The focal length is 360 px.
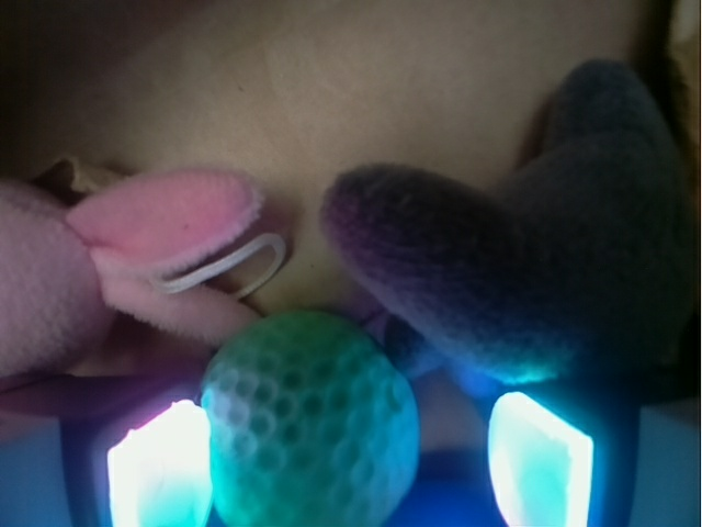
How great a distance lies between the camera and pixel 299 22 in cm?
7.6

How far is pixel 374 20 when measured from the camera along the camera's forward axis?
0.244 feet

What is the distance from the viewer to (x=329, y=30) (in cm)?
7.6

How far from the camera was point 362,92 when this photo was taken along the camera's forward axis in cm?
7.8

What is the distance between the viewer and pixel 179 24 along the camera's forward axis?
0.077 m

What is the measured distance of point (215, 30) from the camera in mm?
77

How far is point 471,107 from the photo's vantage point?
76mm
